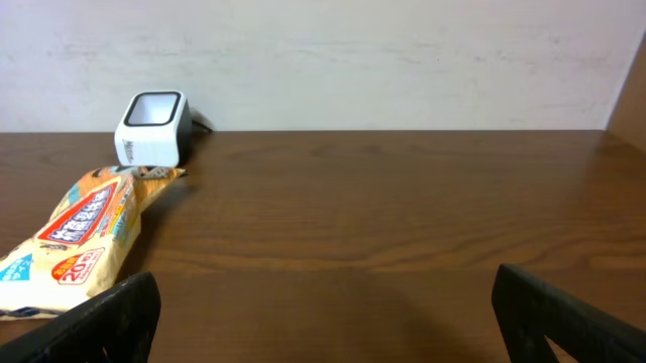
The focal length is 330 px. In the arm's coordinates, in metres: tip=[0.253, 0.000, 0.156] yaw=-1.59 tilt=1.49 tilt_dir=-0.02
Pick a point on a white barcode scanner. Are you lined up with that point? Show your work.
White barcode scanner: pixel (153, 129)
Where the gripper would land, going straight down: below the picture
Gap right in the picture: about -0.239 m
Gap up in the picture: about 0.367 m
Picture right, in the arm's axes = (cos(yaw), sin(yaw)) = (cos(-1.59), sin(-1.59)) = (-0.019, -1.000)
Picture up, in the arm's axes = (-sin(yaw), cos(yaw)) = (1.000, -0.019)
Move = gap right * picture right + gap up * picture up = -0.239 * (-0.019, -1.000) + 0.367 * (1.000, -0.019) = (0.372, 0.232) m
Target = tip + move = (0.253, 0.000) + (0.372, 0.232) = (0.625, 0.232) m
Distance to move = sqrt(0.372^2 + 0.232^2) = 0.438 m
Lined up (within 0.02 m)? 0.438 >= 0.02, so no
